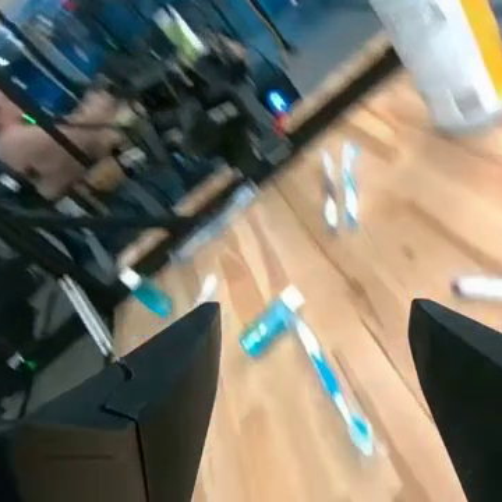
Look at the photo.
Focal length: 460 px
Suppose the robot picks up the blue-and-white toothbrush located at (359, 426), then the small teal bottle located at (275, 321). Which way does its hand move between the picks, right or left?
left

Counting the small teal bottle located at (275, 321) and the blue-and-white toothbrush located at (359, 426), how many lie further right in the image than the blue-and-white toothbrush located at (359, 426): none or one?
none

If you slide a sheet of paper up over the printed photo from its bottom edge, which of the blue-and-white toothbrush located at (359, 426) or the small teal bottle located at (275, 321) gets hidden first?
the blue-and-white toothbrush

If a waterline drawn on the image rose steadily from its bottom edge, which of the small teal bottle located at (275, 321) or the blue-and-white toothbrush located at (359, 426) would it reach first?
the blue-and-white toothbrush

